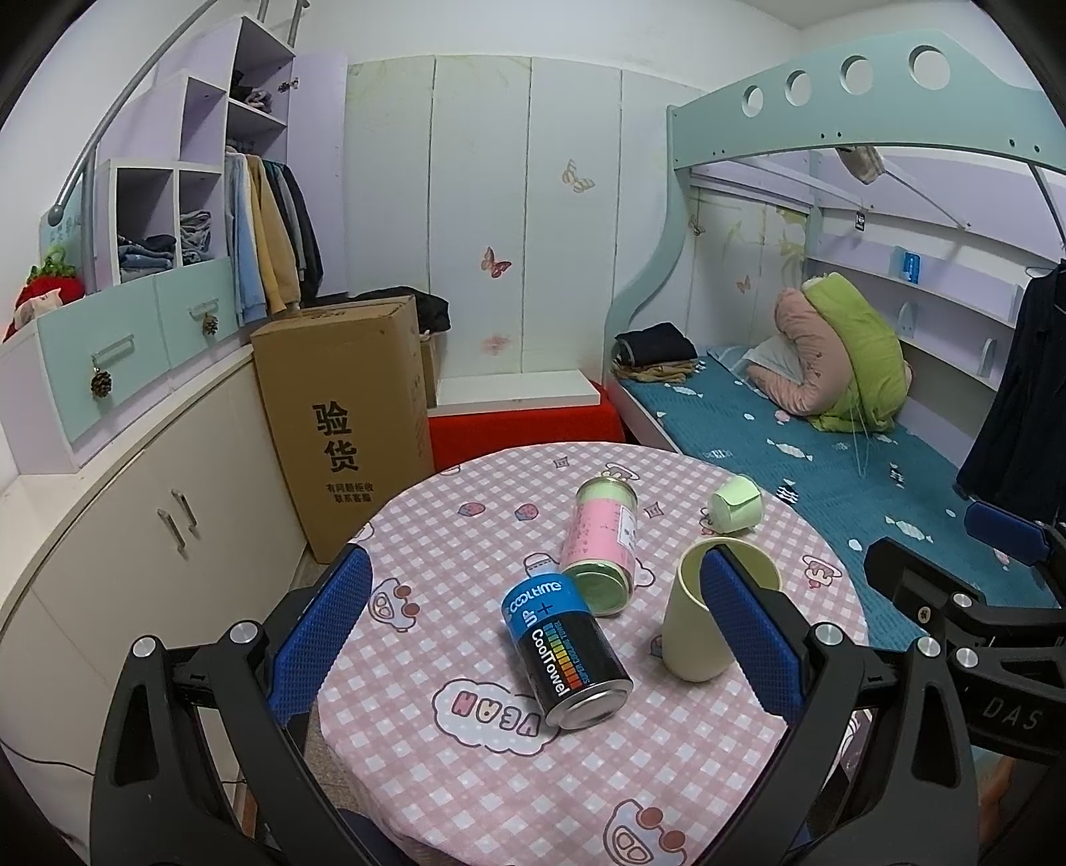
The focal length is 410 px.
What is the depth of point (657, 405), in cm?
146.1
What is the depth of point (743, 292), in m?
1.820
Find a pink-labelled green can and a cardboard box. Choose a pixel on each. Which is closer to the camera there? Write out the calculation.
Pink-labelled green can: pixel (597, 557), depth ≈ 32.8 cm
Cardboard box: pixel (431, 362), depth ≈ 147.1 cm
Comparison: 32.8 < 147.1
Closer: pink-labelled green can
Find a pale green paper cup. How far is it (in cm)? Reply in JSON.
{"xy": [697, 653], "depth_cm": 25.1}
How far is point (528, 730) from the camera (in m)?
0.249
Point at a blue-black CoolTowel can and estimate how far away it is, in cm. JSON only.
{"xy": [579, 681], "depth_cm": 22.8}
